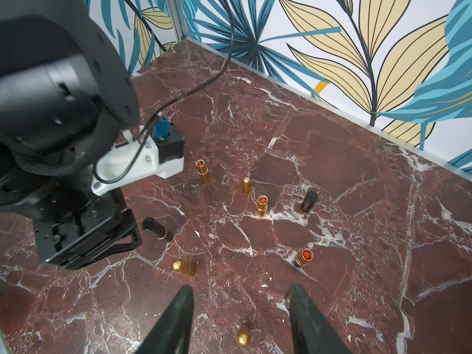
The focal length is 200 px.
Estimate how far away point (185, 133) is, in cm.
49.1
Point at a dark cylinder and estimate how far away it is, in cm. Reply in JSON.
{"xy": [312, 197], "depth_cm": 35.1}
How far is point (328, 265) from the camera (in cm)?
34.2
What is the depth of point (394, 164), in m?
0.42
